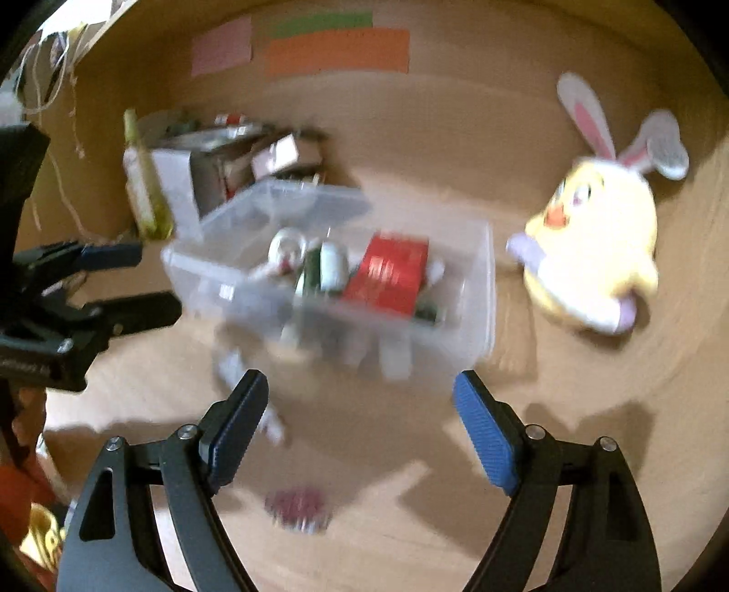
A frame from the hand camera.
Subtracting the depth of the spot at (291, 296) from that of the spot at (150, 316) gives -0.06 m.
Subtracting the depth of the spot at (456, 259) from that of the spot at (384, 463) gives -0.12 m.
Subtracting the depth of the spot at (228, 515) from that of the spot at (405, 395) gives 0.07 m.
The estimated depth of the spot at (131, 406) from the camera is 0.17 m.
